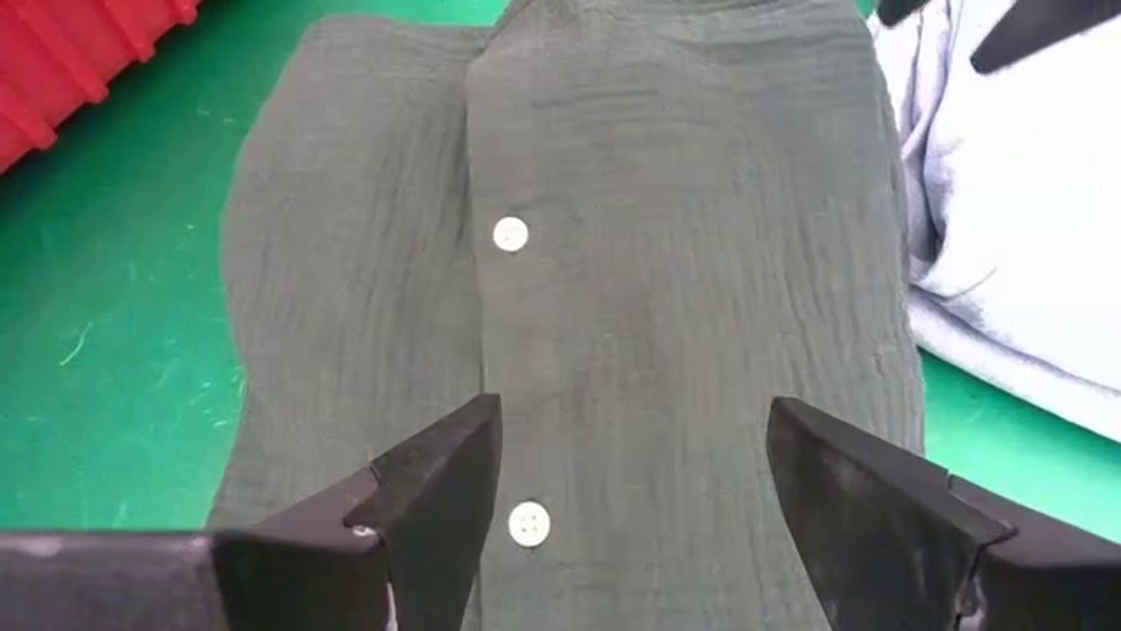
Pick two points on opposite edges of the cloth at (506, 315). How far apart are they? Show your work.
Actual span ≈ 22.2 cm
Opposite edges: (233, 315), (904, 315)
Span in pixels = 904 − 233 = 671 px
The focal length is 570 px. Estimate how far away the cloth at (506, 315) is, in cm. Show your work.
Depth = focal length × actual span / span in pixels = 570 × 22.2 / 671 = 18.9 cm
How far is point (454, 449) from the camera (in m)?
0.079
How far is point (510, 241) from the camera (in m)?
0.191
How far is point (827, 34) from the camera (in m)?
0.223
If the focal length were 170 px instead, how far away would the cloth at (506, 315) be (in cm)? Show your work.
Depth = focal length × actual span / span in pixels = 170 × 22.2 / 671 = 5.6 cm
